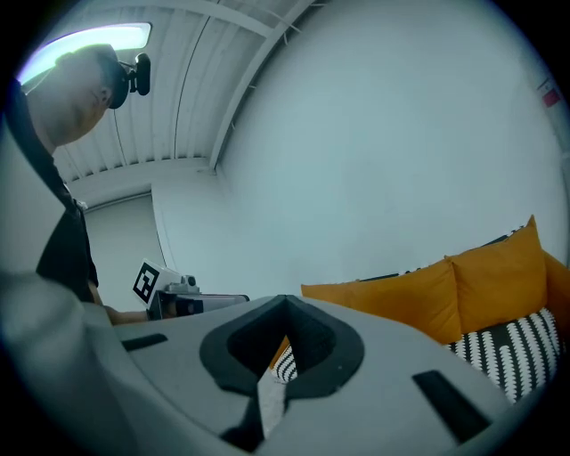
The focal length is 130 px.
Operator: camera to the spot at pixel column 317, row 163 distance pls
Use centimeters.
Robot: It's about 86.1 centimeters away.
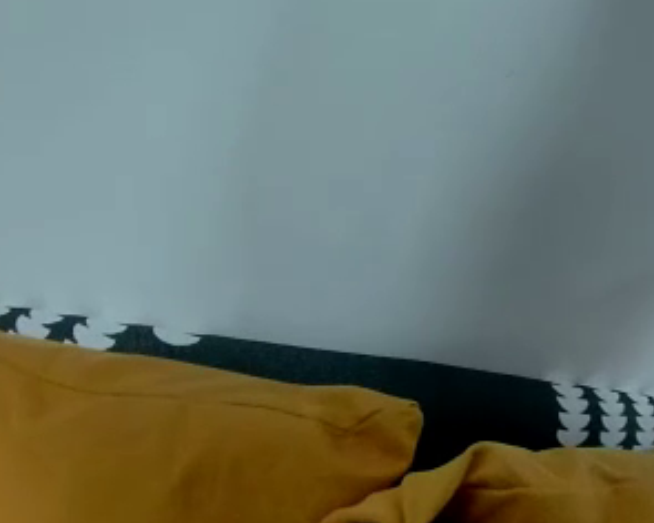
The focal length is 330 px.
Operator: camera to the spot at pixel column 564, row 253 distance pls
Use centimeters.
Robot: It's about 23.4 centimeters away.
